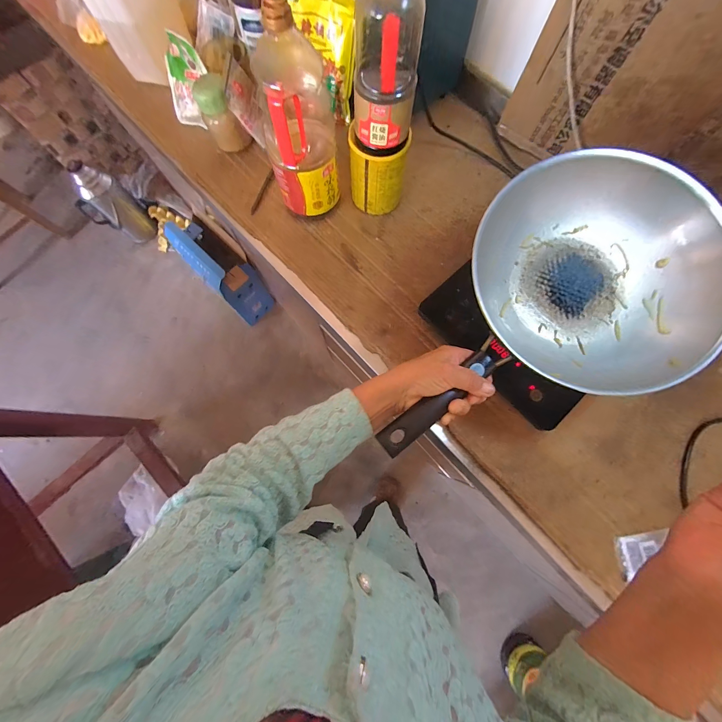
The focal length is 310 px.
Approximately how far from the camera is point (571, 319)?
0.465 m

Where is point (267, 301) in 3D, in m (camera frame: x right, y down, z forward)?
(-0.394, -0.253, 1.313)

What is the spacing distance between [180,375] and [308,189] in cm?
108.4

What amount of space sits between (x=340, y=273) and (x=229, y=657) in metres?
0.530

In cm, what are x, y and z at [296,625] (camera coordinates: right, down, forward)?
(-4.1, 16.8, 19.7)

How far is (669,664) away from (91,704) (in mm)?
362

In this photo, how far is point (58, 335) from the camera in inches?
48.93

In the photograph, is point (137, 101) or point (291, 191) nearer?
point (291, 191)

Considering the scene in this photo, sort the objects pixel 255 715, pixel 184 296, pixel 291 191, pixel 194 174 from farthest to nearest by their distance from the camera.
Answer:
pixel 184 296
pixel 194 174
pixel 291 191
pixel 255 715

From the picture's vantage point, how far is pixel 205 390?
1302 mm

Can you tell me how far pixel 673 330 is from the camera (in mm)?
420

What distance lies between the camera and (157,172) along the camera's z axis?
4.240ft

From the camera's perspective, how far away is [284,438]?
1.088 ft

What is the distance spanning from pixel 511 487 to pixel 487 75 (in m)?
0.799

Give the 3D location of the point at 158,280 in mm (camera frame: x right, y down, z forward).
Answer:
(-886, -351, 1358)

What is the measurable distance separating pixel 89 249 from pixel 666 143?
1815 millimetres

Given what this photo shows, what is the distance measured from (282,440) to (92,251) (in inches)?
59.74

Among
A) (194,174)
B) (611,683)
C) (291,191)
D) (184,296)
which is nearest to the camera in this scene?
(611,683)

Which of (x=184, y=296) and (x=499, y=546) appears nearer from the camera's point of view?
(x=499, y=546)

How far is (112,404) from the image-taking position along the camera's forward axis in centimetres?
120.0

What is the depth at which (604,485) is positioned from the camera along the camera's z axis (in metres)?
0.498

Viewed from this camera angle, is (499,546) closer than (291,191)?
No

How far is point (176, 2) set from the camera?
0.635m
